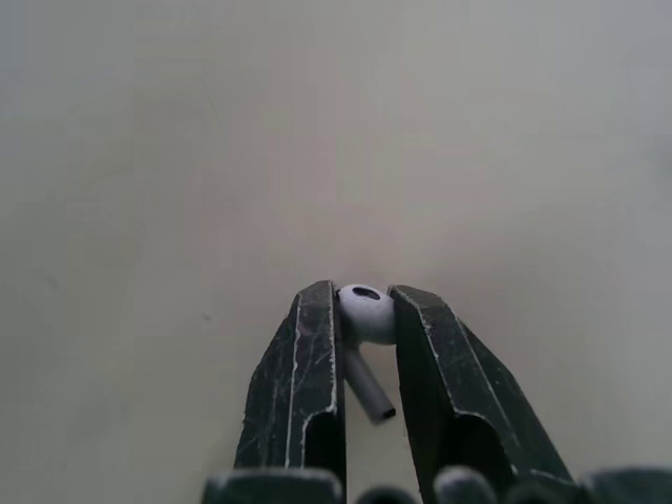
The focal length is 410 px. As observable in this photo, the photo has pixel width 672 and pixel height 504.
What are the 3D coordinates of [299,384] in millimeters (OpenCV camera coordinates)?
(-6, 20, 62)

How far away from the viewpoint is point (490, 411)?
6.0cm

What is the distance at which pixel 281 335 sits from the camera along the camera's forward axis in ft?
0.239

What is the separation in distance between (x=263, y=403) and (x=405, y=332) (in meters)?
0.036

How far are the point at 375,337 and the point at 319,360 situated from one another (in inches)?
1.18

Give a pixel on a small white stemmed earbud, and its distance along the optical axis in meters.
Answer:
(368, 316), 0.091 meters

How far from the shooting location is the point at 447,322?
75 millimetres

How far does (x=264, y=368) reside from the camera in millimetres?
68

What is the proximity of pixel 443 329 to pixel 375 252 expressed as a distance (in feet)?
0.109

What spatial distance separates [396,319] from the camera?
0.093 metres

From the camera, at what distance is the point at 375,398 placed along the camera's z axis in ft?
0.285

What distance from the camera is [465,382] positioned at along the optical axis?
63 mm

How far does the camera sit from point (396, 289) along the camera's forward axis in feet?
0.312

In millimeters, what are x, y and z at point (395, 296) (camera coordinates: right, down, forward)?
(13, 9, 95)
